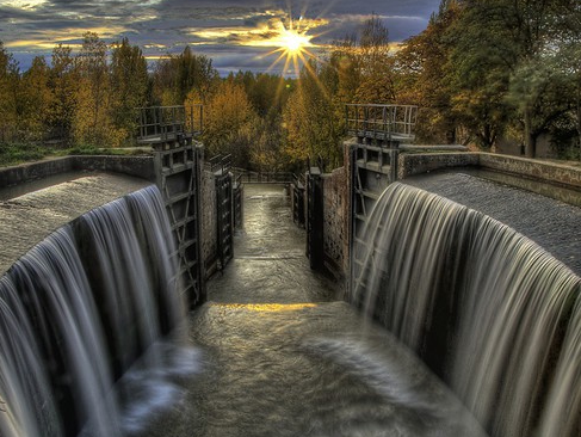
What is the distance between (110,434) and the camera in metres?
9.68

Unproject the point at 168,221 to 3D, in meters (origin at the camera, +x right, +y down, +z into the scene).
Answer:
(-3.48, 0.08, 15.91)

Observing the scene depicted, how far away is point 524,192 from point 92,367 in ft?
31.7

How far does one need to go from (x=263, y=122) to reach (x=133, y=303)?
58.2 m

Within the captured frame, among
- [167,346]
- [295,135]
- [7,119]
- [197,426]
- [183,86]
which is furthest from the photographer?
[183,86]

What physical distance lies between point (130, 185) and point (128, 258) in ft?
9.62

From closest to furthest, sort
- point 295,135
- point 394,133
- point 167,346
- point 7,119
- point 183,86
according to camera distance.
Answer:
1. point 167,346
2. point 394,133
3. point 7,119
4. point 295,135
5. point 183,86

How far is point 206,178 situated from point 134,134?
120 ft

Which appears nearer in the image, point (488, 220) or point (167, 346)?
point (488, 220)

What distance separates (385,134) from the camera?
17.6 meters

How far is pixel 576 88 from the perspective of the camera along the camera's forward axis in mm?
26203

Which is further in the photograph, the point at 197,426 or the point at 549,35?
the point at 549,35

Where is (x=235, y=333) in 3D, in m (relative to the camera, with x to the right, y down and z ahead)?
(-1.47, 3.07, 15.07)

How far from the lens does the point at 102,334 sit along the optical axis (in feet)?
35.1

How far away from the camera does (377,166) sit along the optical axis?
703 inches

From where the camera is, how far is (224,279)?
23185 mm

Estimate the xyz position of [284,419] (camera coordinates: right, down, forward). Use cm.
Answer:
(-12, 372, 1053)

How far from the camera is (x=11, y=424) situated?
5638mm

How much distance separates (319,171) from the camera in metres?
26.8

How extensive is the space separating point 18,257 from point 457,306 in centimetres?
796

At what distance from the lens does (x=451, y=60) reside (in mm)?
30651

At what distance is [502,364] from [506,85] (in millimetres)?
22957

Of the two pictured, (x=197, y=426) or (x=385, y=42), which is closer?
(x=197, y=426)
